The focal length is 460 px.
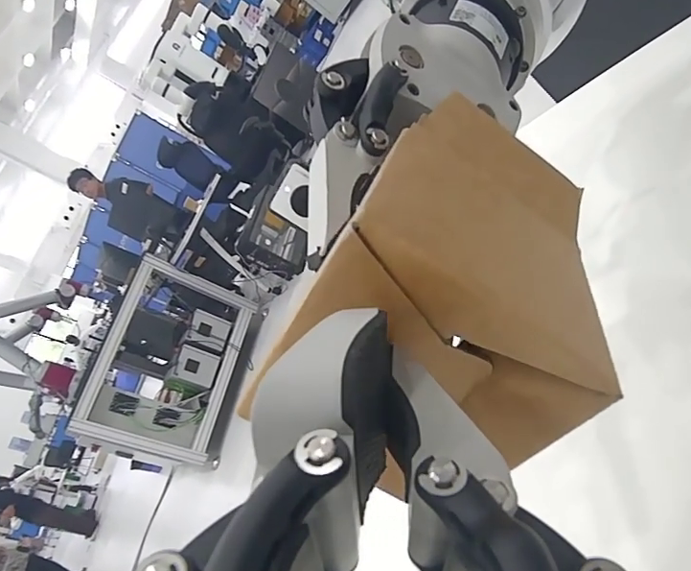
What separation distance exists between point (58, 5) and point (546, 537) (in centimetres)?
839.4

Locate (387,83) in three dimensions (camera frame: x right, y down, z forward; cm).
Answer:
(1.6, -7.3, 17.7)

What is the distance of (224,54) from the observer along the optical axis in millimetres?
4655

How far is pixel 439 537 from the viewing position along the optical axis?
75mm

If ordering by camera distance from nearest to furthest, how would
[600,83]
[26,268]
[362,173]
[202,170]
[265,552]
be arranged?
[265,552]
[362,173]
[600,83]
[202,170]
[26,268]

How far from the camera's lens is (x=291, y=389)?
0.10m

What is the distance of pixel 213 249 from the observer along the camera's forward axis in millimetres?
3255

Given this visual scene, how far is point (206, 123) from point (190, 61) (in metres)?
0.90

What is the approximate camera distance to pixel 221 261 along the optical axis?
3351 mm

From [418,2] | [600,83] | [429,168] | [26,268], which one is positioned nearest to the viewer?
[429,168]

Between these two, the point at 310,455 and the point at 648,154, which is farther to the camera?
the point at 648,154

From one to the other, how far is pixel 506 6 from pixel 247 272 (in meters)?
3.12

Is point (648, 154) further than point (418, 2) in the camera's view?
Yes

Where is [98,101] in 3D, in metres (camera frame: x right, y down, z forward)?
(-3.341, -2.473, 6.675)

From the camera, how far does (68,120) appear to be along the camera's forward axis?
6.51 m

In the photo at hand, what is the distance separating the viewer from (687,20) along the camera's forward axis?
1.274ft

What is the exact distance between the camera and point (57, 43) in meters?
6.64

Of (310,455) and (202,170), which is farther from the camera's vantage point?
(202,170)

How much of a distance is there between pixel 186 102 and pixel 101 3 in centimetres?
361.1

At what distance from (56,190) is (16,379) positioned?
4064 mm

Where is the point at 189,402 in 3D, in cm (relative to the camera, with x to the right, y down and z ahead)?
(-103.7, 77.2, 301.8)

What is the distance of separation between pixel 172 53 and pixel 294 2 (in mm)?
2074

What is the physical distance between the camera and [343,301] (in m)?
0.12
